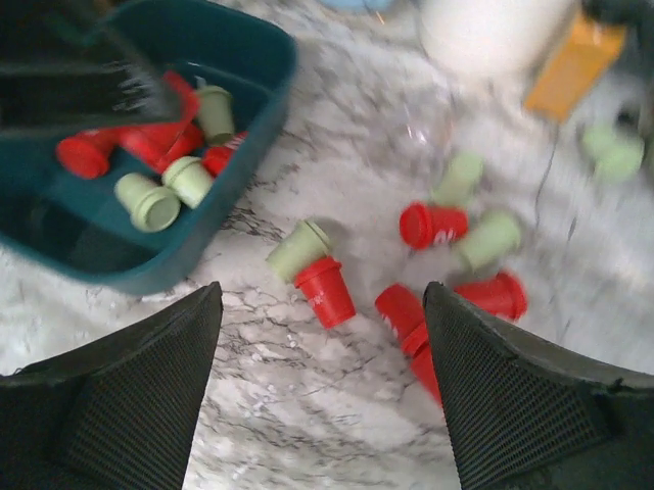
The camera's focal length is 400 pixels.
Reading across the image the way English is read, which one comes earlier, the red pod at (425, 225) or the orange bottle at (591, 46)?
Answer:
the red pod
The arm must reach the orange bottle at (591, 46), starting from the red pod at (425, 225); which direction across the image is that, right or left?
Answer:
right
